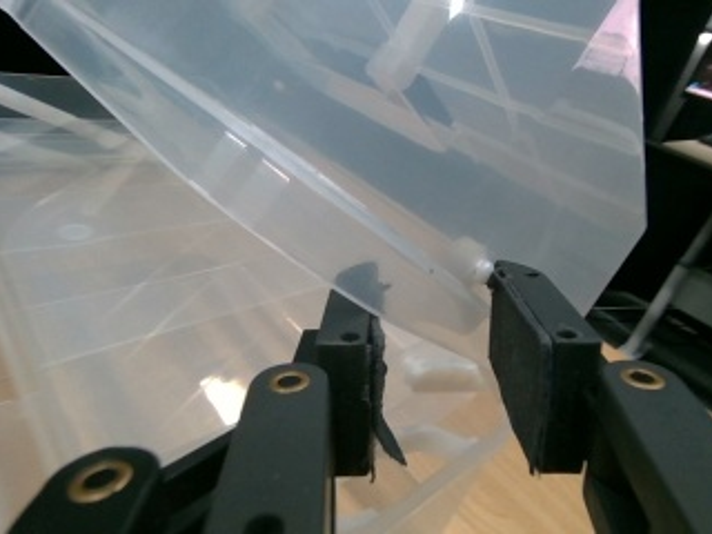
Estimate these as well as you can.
Okay, the point at x=612, y=303 versus the point at x=584, y=386: which one's closer to the camera? Answer: the point at x=584, y=386
depth from camera for the point at x=285, y=403
Say it as you would aloud. Answer: seven centimetres
Find the depth of the point at x=708, y=47. Say it as you would aloud. Answer: one hundred twenty-seven centimetres
What's nearer the camera in this picture, the point at x=621, y=319 or the point at x=708, y=236? Answer: the point at x=708, y=236
Give me the depth of the point at x=670, y=161. Say it as you would aloud. Answer: ninety-three centimetres
What's the 3D distance the point at x=285, y=403 to the point at x=621, y=319? Say it as you would aloud. Answer: one hundred ninety-eight centimetres
